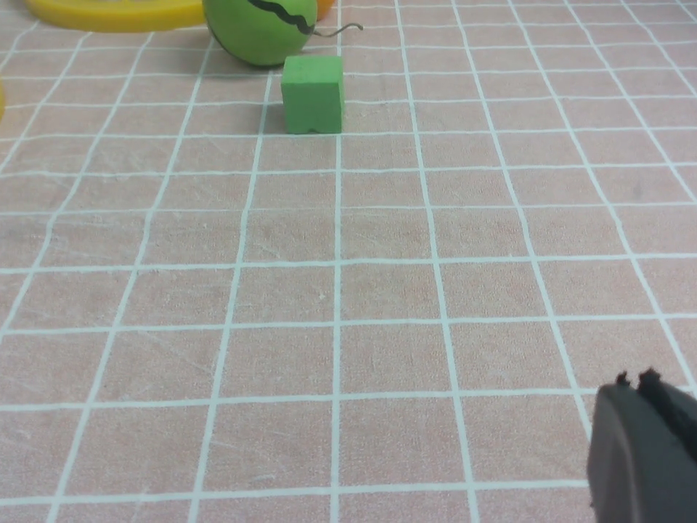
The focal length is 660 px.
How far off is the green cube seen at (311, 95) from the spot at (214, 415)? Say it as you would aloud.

twenty-one centimetres

